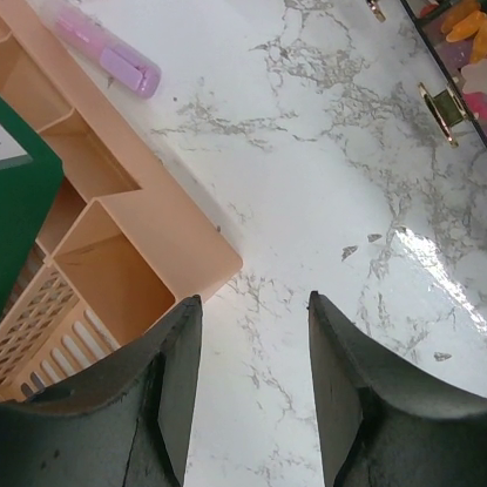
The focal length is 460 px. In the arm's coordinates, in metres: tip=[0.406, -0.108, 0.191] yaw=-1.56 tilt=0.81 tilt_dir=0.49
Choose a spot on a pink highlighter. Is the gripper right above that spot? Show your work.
Pink highlighter: pixel (120, 61)
Where the gripper would land: (372, 229)
Error right in the picture ≈ -0.182 m
Error up in the picture ≈ 0.119 m
Picture right, in the arm's axes = (cos(yaw), sin(yaw)) = (cos(-1.56), sin(-1.56)) = (0.011, -1.000)
Picture up, in the arm's axes = (-sin(yaw), cos(yaw)) = (1.000, 0.011)
Move = error right × picture right + error up × picture up = -0.182 × (0.011, -1.000) + 0.119 × (1.000, 0.011) = (0.117, 0.183) m
Target = tip + move = (0.406, -0.108) + (0.117, 0.183) = (0.523, 0.075) m
Distance to move = √(0.117² + 0.183²) = 0.217 m
Lined up (within 0.02 m)? 0.217 ≥ 0.02, so no
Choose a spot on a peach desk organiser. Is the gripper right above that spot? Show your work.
Peach desk organiser: pixel (109, 250)
Where the gripper would land: (372, 229)
Error right in the picture ≈ -0.185 m
Error up in the picture ≈ -0.019 m
Picture right, in the arm's axes = (cos(yaw), sin(yaw)) = (cos(-1.56), sin(-1.56)) = (0.011, -1.000)
Picture up, in the arm's axes = (-sin(yaw), cos(yaw)) = (1.000, 0.011)
Move = error right × picture right + error up × picture up = -0.185 × (0.011, -1.000) + (-0.019) × (1.000, 0.011) = (-0.021, 0.185) m
Target = tip + move = (0.406, -0.108) + (-0.021, 0.185) = (0.385, 0.077) m
Distance to move = √((-0.021)² + 0.185²) = 0.186 m
Lined up (within 0.02 m)? 0.186 ≥ 0.02, so no
